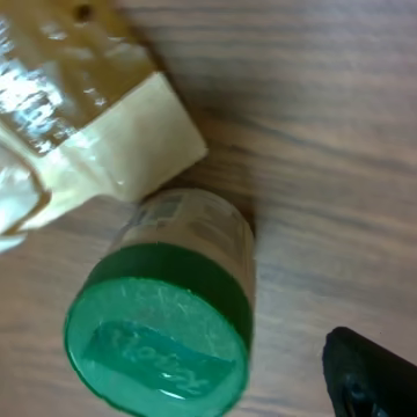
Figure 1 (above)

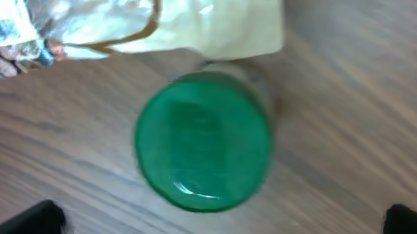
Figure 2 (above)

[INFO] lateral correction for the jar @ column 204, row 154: left
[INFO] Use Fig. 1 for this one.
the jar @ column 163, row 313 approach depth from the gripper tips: 2.1 centimeters
